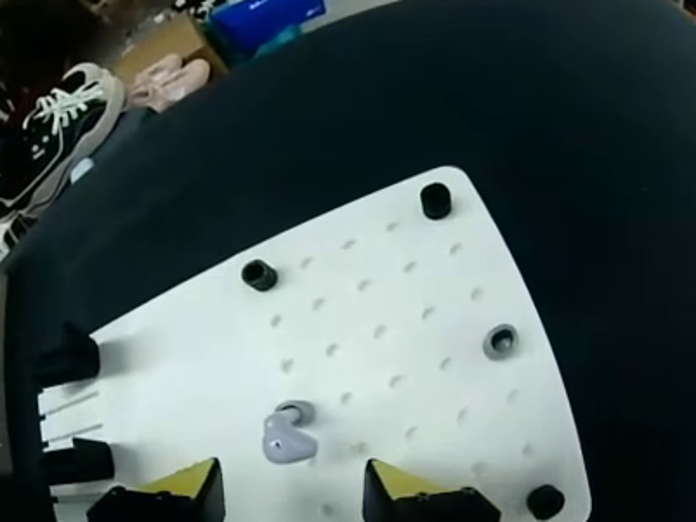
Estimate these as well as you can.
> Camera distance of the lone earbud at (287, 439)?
10.0 cm
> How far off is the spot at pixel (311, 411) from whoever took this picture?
13.0 cm
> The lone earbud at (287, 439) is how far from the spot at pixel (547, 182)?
15.2 cm
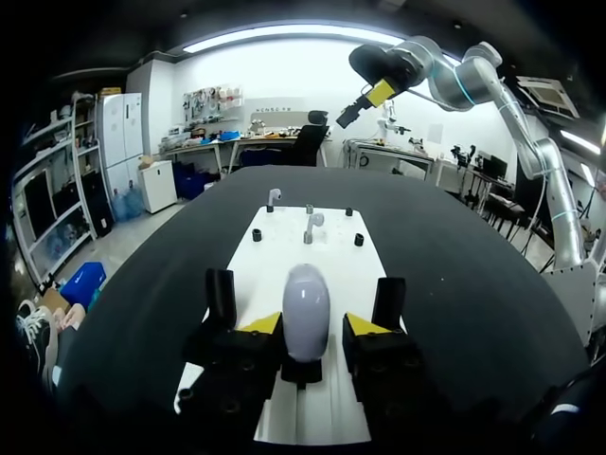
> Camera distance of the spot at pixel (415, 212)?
36.2 cm
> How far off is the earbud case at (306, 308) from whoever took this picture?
8.7 cm
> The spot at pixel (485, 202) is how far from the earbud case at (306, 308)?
387.2 cm
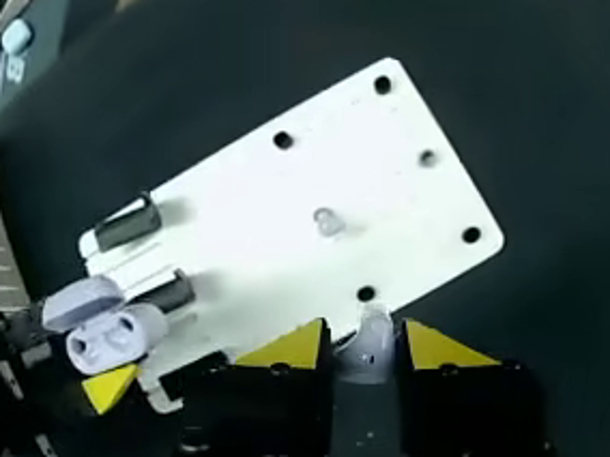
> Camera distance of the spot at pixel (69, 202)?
37.0 cm
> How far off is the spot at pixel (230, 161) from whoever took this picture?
32.7 cm
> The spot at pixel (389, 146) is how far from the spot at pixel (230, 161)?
11.5 cm
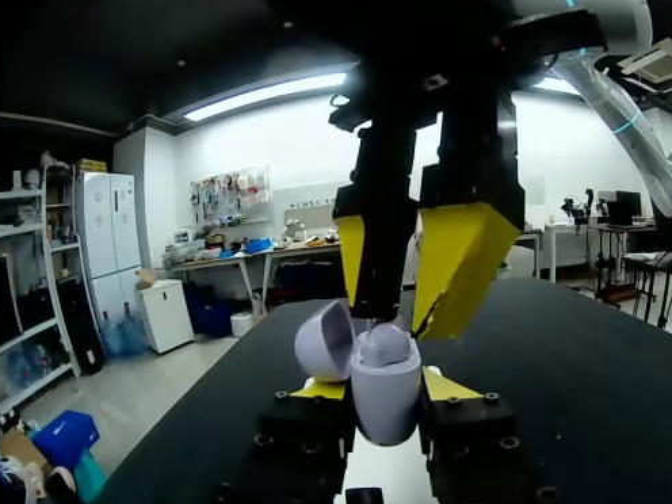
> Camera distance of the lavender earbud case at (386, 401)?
7.9 cm
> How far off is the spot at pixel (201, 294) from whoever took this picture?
290.0 cm
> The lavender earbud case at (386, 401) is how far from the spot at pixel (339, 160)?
319.0 cm
